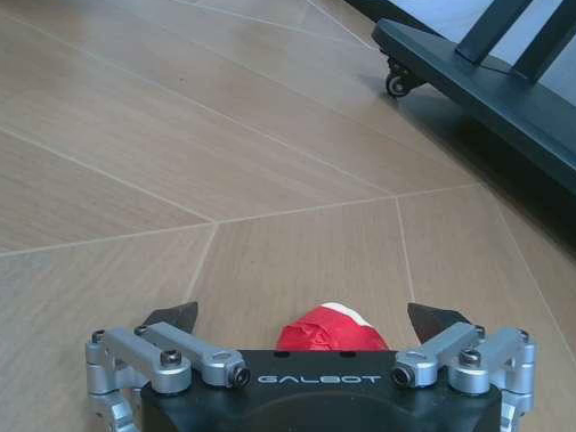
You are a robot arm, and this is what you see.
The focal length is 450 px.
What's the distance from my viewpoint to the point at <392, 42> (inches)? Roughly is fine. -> 23 in from the camera.
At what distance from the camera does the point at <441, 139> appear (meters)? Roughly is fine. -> 0.60 m.
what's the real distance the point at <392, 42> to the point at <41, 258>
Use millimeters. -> Looks like 526 mm.
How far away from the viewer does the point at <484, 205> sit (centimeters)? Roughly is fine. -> Its depth is about 48 cm.
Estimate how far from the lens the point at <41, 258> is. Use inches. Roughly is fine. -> 8 in.
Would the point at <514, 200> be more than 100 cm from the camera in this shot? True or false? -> False
